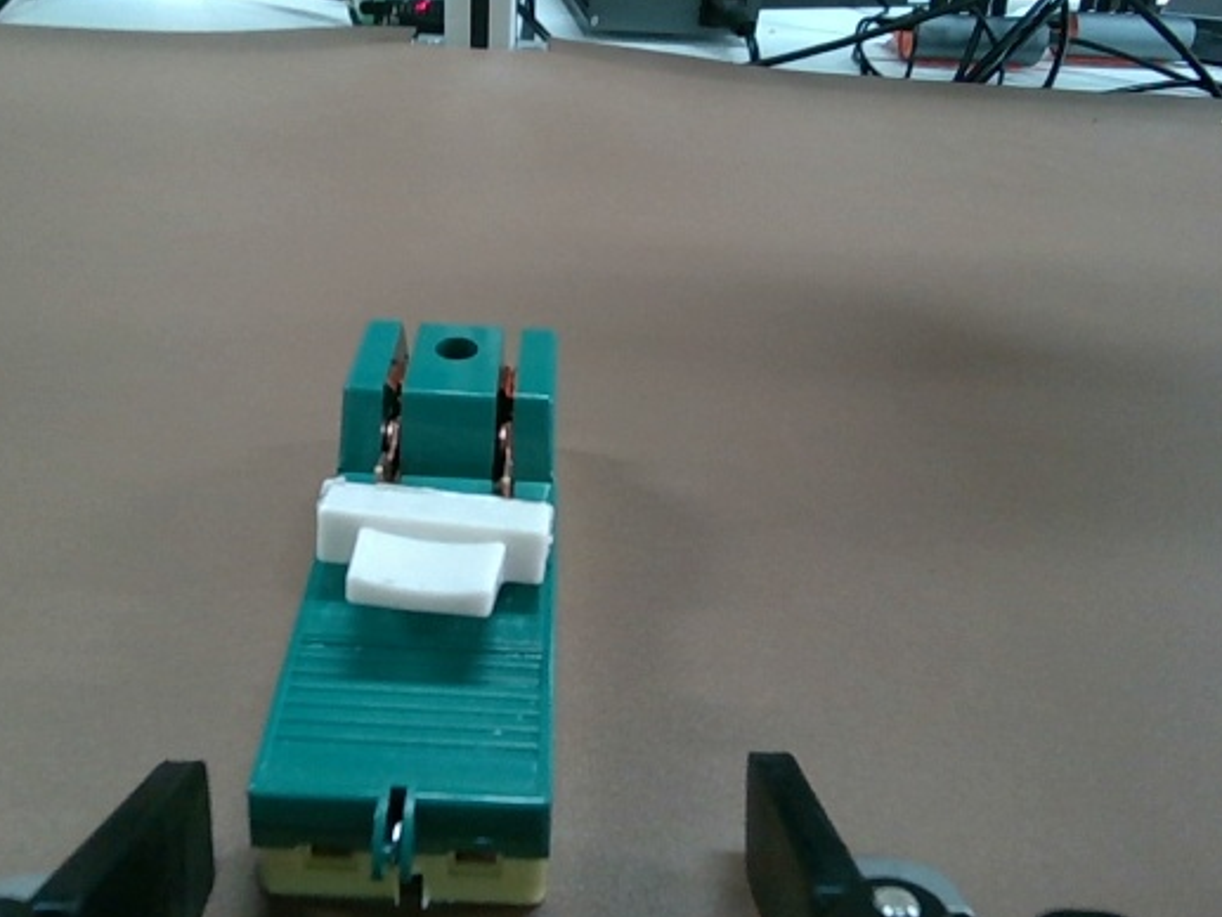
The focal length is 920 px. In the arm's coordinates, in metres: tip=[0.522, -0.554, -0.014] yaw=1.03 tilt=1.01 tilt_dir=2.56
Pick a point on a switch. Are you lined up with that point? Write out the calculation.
Switch: pixel (414, 681)
Spot straight below the gripper: (484, 777)
Offset right in the image: about -0.010 m
Offset up in the image: about -0.006 m (as if seen from straight overhead; perspective puts the point's pixel above the landing spot)
Image right, in the arm's axes = (cos(yaw), sin(yaw)) = (cos(1.03), sin(1.03)) = (0.515, 0.857)
Image up, in the arm's axes = (-sin(yaw), cos(yaw)) = (-0.857, 0.515)
Move = offset right * image right + offset up * image up = -0.010 * (0.515, 0.857) + (-0.006) * (-0.857, 0.515) = (0.000, -0.012) m
New position = tip + move = (0.522, -0.554) + (0.000, -0.012) = (0.522, -0.566) m
Distance to move = sqrt(0.000^2 + (-0.012)^2) = 0.012 m
Lined up (within 0.02 m)? 0.012 < 0.02, so yes
